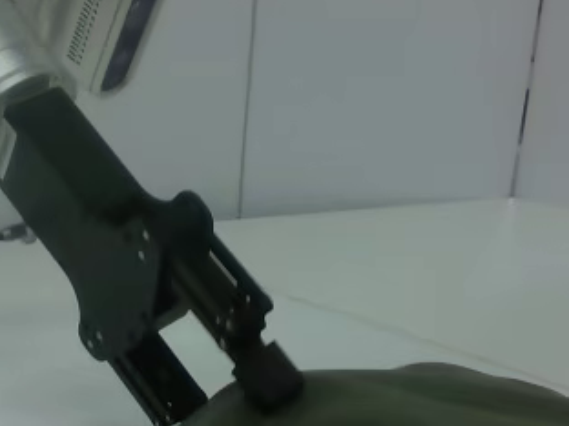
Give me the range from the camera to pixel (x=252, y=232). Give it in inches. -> 40.9 inches
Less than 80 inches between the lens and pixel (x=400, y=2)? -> yes
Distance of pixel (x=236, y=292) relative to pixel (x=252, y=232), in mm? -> 651 millimeters
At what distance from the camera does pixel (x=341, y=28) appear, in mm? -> 1164 millimeters
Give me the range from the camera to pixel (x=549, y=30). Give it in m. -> 1.320 meters
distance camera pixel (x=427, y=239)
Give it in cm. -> 107.5 centimeters
